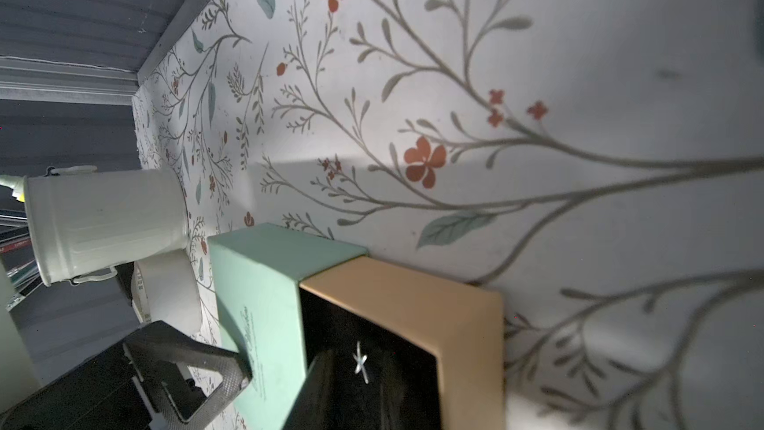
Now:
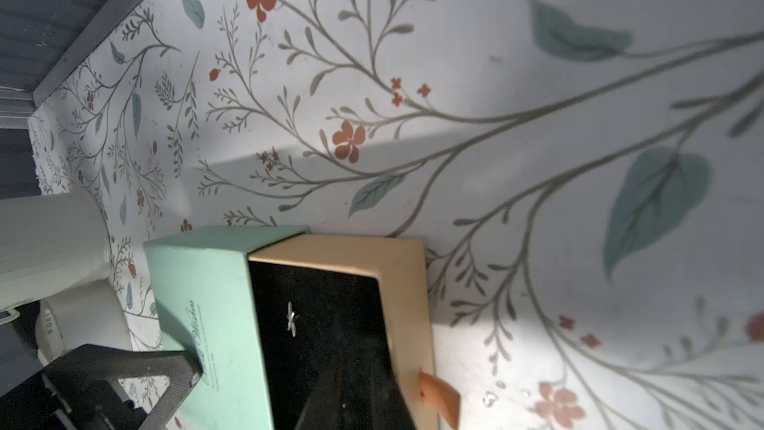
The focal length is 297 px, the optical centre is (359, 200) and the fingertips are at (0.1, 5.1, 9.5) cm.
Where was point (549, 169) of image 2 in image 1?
[746, 256]
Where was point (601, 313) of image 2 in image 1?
out of view
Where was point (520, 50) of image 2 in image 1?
[721, 62]
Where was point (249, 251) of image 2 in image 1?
[301, 279]
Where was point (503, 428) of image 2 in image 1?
out of view
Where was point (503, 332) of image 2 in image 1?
out of view
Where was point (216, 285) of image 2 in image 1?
[268, 301]
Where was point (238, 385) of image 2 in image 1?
[283, 405]
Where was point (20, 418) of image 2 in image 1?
[103, 383]
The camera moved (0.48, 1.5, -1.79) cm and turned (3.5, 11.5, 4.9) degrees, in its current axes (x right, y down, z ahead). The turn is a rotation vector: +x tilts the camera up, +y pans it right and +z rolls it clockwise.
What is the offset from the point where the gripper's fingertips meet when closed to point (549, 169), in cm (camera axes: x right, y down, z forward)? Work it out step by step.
In image 1: (746, 256)
Lens distortion: small
Without the rotation = (746, 256) rotated by (-3.5, -11.5, -4.9) degrees = (623, 237)
Parallax in x = 623 - 549 = 74 px
Pixels from centre = 623 - 359 = 264 px
Depth = (focal length × move right - pixels from centre × move ahead) / parallax = (297 × 0.48 - 264 × (-1.79)) / 74 = (142.56 - (-472.56)) / 74 = 615.12 / 74 = 8.3 cm
Right of the camera = (x - centre x) × depth / focal length = (549 - 359) × 8.3 / 297 = 5.3 cm
Down from the camera = (y - centre y) × depth / focal length = (169 - 200) × 8.3 / 297 = -0.9 cm
From the fingertips = (right, down, depth) - fingertips = (5.3, -0.9, 8.3) - (0.1, 5.1, 9.5) = (5.2, -6.0, -1.2) cm
Would the fingertips close on that exact spot? no
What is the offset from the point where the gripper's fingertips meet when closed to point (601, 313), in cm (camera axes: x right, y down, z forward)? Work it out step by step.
In image 1: out of view, so can't triangulate
Depth ≈ 7.9 cm
Right of the camera ≈ 6.5 cm
Down from the camera ≈ 2.8 cm
From the fingertips = (right, down, depth) - fingertips = (6.5, 2.8, 7.9) - (0.1, 5.1, 9.5) = (6.4, -2.3, -1.6) cm
Would the fingertips close on that exact spot? no
